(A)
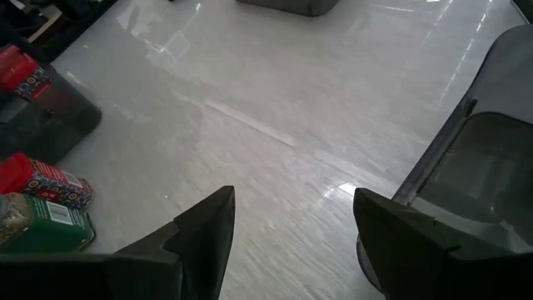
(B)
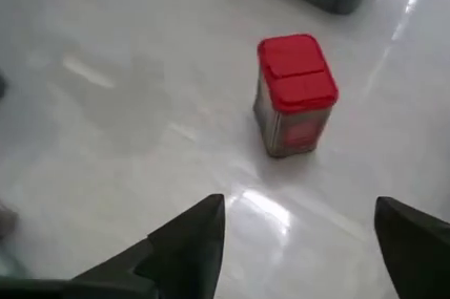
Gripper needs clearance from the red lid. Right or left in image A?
right
